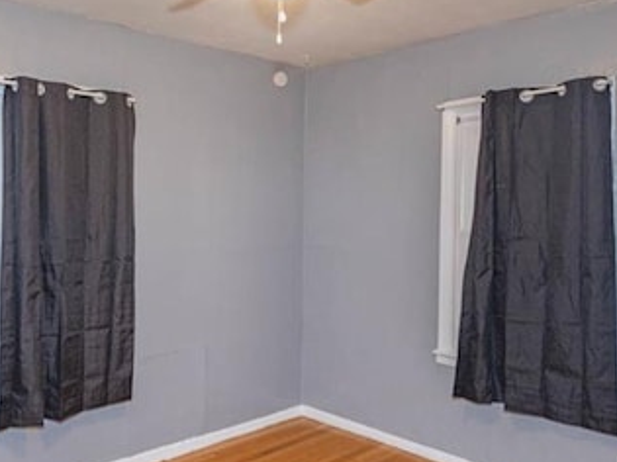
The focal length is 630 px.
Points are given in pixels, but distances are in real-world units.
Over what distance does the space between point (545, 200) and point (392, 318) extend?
3.86 ft

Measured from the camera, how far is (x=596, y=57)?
3105 mm

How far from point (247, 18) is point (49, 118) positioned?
111 centimetres

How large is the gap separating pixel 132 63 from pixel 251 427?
2.36 meters

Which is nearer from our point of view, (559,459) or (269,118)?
(559,459)

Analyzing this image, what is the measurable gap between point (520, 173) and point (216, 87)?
176cm

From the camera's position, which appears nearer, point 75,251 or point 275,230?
point 75,251

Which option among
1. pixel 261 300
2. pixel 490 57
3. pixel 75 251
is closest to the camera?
pixel 75 251

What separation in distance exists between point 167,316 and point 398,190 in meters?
1.57

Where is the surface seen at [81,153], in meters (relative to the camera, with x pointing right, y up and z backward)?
(-1.11, 0.38, -2.93)

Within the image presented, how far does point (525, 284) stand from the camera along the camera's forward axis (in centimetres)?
324

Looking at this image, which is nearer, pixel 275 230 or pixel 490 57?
pixel 490 57

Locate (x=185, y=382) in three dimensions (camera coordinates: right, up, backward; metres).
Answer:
(-0.73, -0.88, -3.60)

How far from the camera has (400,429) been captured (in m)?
3.88

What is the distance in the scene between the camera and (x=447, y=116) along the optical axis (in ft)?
11.9

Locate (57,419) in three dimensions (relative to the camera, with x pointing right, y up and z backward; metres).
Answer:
(-1.19, -0.90, -2.86)

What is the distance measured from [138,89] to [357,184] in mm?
1519

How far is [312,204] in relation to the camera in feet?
14.1

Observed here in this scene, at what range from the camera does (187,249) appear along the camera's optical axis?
3.60 meters

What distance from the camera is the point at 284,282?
13.9ft

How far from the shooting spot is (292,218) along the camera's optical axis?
14.1 feet

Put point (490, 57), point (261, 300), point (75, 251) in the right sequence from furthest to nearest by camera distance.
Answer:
point (261, 300), point (490, 57), point (75, 251)

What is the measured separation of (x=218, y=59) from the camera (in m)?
3.73
